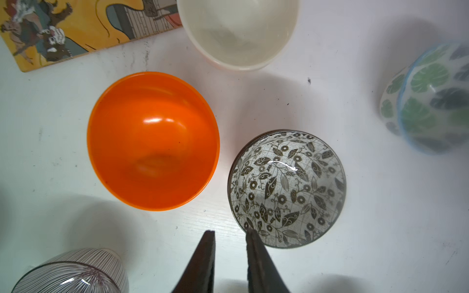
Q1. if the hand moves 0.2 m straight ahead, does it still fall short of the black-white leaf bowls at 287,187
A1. nope

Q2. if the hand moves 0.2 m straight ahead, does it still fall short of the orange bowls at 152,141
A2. nope

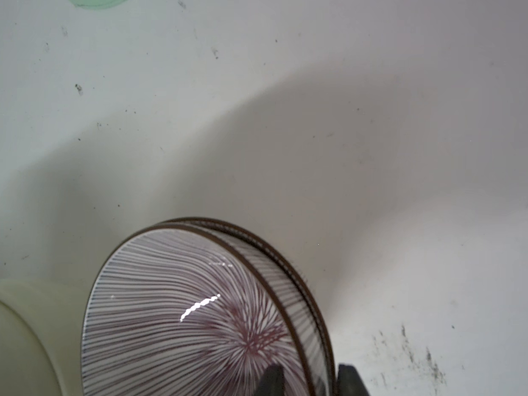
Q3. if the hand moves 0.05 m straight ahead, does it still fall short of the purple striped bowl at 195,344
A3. nope

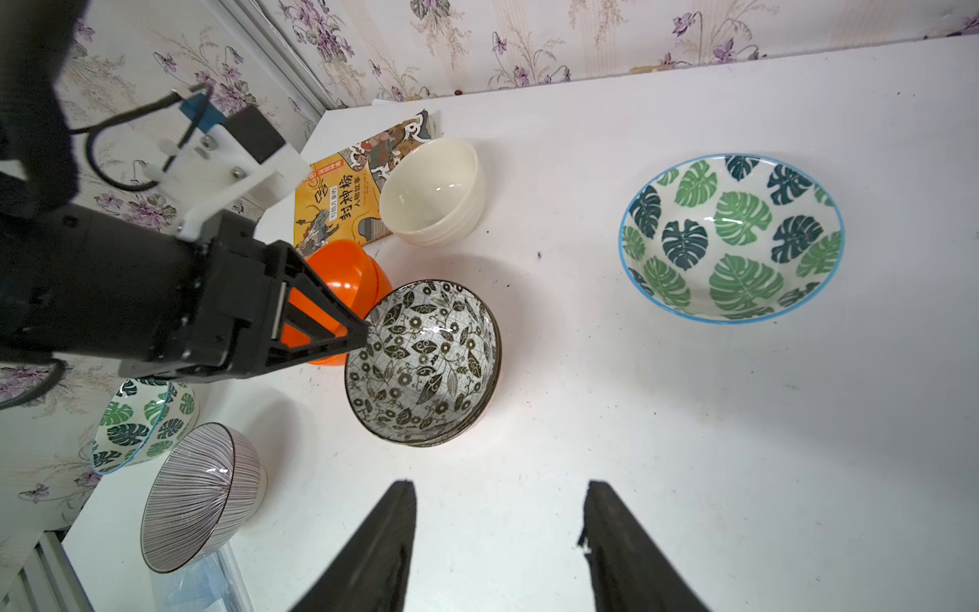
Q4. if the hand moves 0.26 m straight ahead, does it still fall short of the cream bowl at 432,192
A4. yep

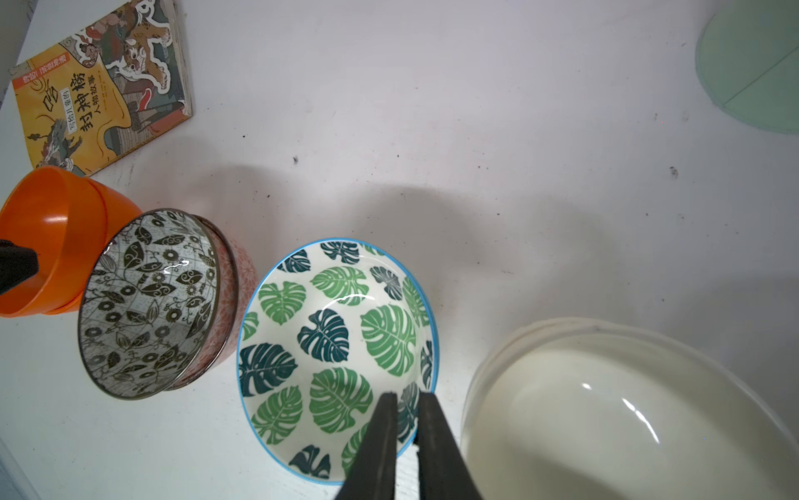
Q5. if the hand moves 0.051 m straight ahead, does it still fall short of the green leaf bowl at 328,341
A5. yep

